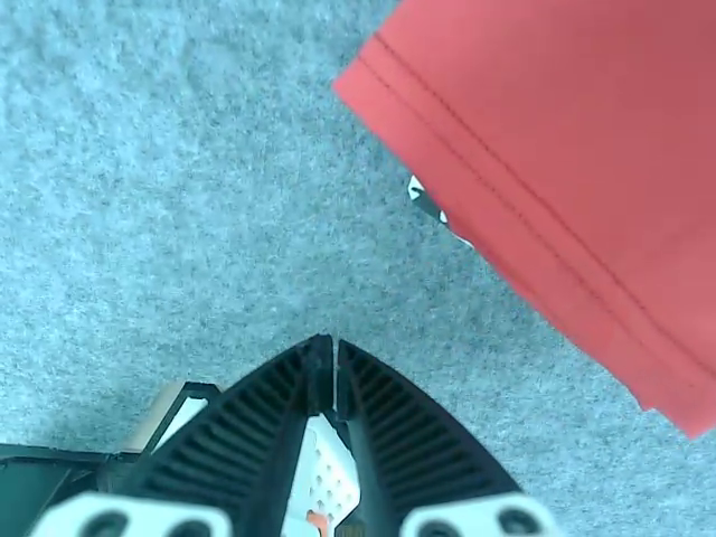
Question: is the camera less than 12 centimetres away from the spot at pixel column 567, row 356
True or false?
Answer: False

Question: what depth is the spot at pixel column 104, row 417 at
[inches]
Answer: Around 10.1 inches

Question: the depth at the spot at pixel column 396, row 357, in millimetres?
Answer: Around 235 millimetres

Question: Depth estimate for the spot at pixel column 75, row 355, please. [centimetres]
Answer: Around 23.9 centimetres

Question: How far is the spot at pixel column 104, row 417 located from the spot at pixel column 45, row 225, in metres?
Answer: Around 0.104 metres

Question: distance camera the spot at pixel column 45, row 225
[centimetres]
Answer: Around 21.0 centimetres

